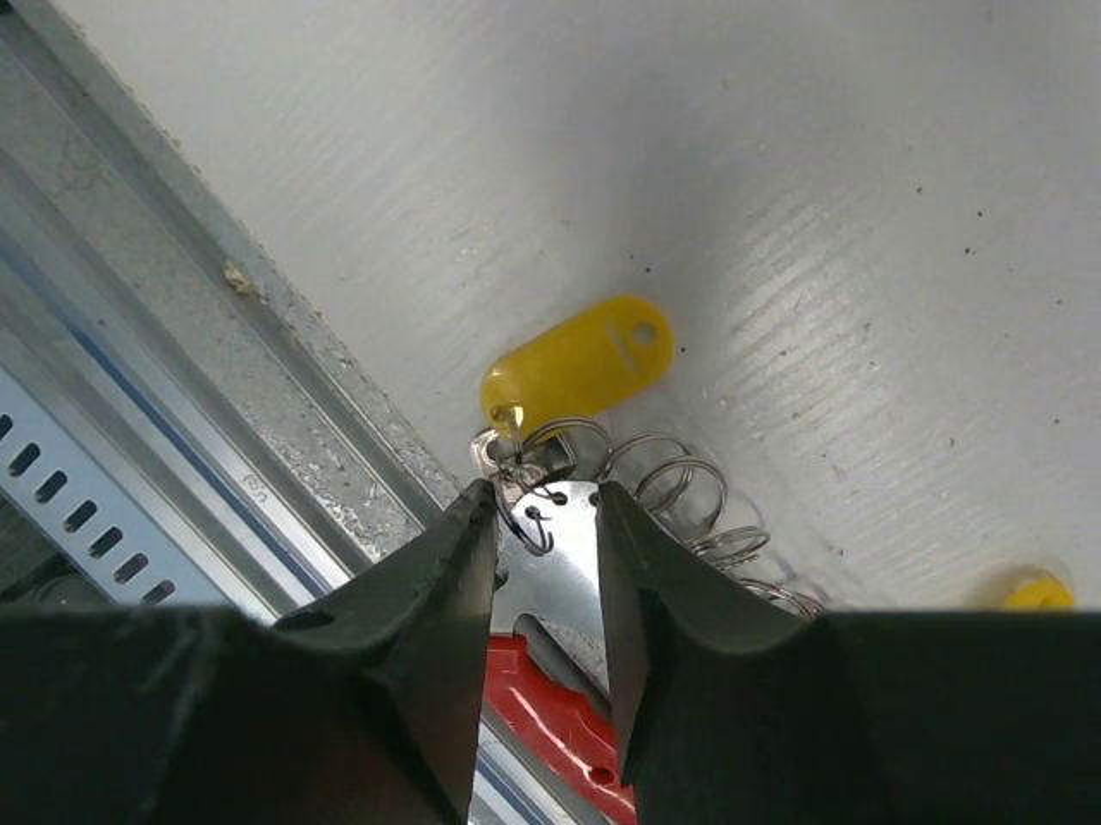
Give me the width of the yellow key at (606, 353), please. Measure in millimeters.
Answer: 23 mm
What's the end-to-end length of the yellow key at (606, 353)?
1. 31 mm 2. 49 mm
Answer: 2
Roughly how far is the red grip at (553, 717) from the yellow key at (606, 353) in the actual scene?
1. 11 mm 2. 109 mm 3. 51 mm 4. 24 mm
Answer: 2
